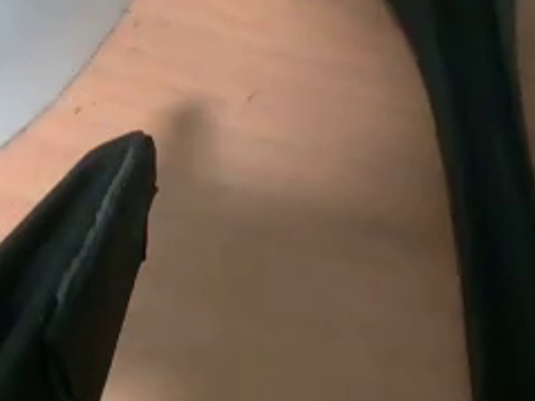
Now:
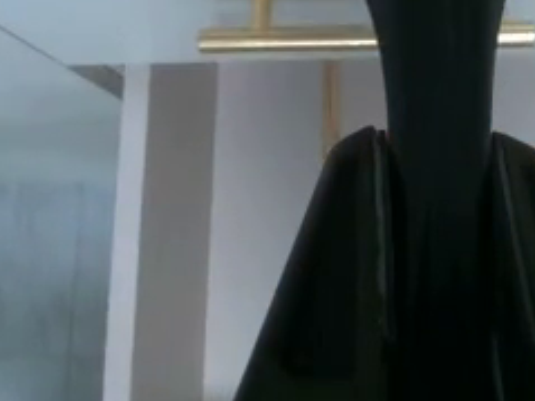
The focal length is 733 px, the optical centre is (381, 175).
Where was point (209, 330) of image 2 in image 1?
out of view
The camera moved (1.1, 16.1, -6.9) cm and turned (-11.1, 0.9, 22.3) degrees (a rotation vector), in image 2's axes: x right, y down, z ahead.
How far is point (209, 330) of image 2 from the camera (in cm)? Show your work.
In image 1: out of view, so can't triangulate
Estimated depth ≈ 57.3 cm
